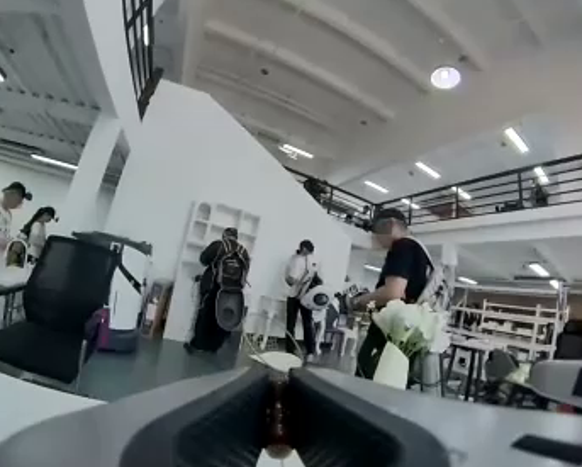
the surface at (107, 140) depth estimate - 251 centimetres.
the surface at (282, 337) z-depth - 402 centimetres.
the surface at (374, 58) camera depth - 561 centimetres.
viewer distance to the surface at (262, 87) - 712 centimetres.
